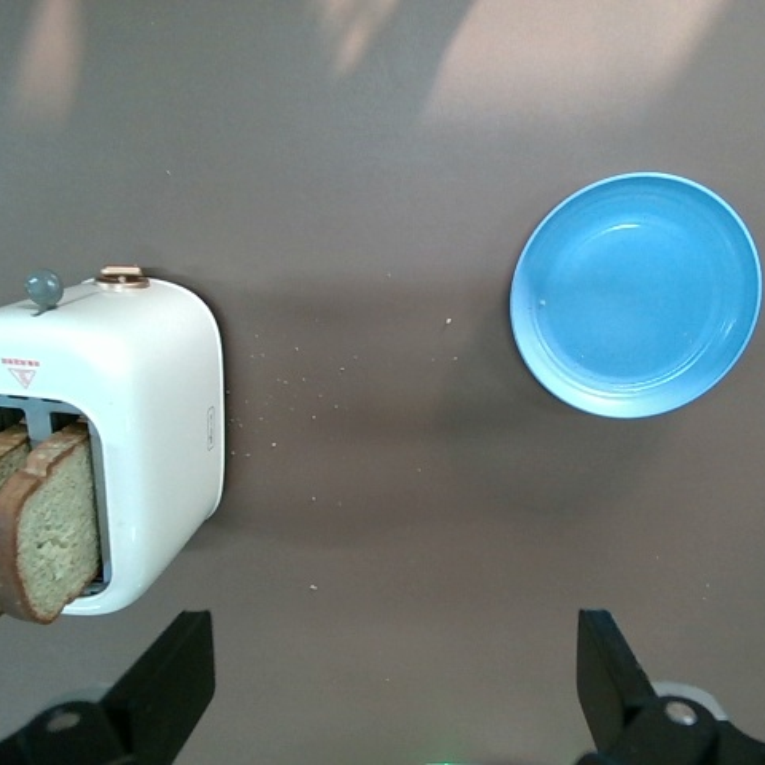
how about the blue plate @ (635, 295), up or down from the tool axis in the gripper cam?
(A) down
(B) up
B
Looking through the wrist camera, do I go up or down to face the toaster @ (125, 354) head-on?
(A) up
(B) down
A
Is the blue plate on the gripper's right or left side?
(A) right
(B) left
A
